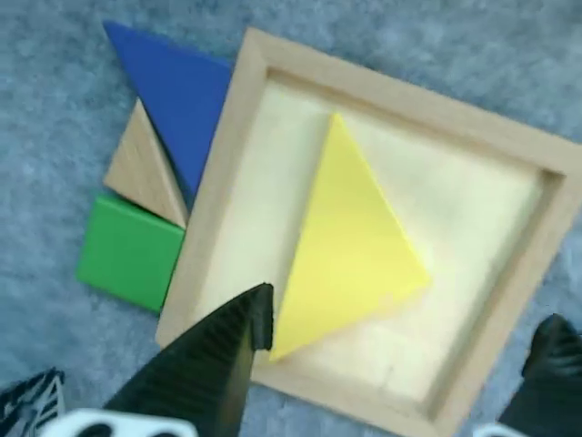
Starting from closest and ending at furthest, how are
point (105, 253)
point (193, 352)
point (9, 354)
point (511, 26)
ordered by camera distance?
point (193, 352) → point (511, 26) → point (105, 253) → point (9, 354)

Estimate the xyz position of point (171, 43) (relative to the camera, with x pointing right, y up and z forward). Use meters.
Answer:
(-0.042, 0.057, 0.134)

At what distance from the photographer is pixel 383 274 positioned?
5.53 inches

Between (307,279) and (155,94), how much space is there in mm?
81

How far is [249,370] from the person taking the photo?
4.12 inches

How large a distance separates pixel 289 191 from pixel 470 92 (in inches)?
2.68

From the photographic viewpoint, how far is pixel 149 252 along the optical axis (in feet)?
0.489

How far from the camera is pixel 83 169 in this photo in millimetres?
155

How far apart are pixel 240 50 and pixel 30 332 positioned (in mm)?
144

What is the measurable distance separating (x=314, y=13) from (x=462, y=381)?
0.141 m

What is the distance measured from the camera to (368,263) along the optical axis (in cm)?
14.0

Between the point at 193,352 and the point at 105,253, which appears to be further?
the point at 105,253

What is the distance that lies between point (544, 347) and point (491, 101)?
0.262ft

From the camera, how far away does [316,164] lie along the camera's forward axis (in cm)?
14.1

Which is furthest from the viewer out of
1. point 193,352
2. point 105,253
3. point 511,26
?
point 105,253

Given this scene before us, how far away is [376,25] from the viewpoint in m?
0.134

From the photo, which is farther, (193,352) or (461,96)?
(461,96)

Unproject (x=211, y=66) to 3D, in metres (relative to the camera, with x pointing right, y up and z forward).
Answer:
(-0.029, 0.049, 0.133)

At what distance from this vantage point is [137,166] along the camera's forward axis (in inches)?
5.58

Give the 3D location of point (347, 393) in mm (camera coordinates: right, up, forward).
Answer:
(18, -67, 158)

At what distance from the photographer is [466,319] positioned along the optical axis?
149 millimetres

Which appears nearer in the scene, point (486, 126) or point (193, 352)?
point (193, 352)

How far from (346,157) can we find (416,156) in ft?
0.080
